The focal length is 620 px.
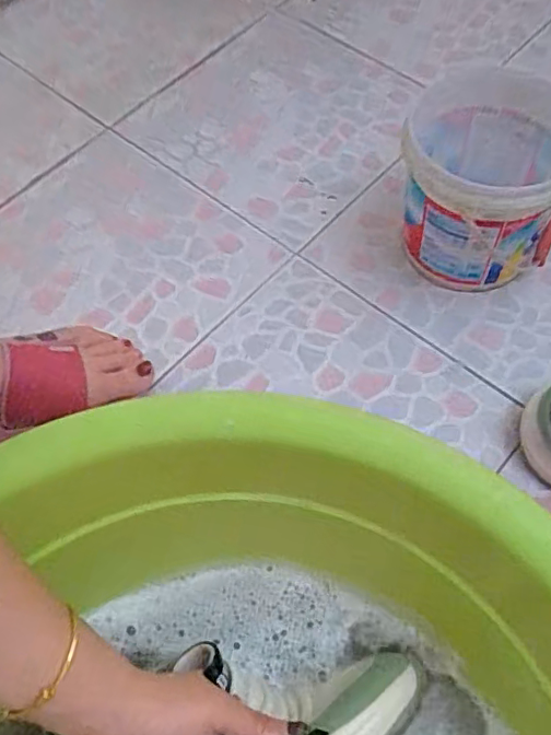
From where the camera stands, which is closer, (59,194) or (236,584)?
(236,584)

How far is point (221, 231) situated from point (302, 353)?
0.17 m

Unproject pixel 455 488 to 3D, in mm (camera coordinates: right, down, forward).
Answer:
(98, 66, 327)

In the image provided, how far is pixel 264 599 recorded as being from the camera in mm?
449

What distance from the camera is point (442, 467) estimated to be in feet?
1.08

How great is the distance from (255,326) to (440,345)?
0.18 meters

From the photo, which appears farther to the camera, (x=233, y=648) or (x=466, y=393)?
(x=466, y=393)

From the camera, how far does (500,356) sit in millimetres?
572

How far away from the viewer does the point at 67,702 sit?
326 millimetres

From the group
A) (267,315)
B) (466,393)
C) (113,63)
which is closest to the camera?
(466,393)

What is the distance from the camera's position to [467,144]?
642 millimetres

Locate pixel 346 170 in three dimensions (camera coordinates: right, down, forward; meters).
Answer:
(0.078, -0.215, 0.698)

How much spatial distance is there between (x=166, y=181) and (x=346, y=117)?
22.0 cm

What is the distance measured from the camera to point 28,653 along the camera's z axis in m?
0.30

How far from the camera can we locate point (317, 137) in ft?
2.38

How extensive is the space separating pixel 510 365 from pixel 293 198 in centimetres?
28.9

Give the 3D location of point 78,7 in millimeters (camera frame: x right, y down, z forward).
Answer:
(-254, -463, 862)

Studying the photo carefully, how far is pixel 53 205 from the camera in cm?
69.7

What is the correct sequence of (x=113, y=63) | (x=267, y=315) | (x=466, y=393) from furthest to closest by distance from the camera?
(x=113, y=63) → (x=267, y=315) → (x=466, y=393)

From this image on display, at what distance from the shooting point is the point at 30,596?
11.97 inches

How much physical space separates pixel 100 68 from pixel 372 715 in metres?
0.78

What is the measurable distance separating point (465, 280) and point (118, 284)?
345mm

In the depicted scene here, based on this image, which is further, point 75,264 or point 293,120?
point 293,120
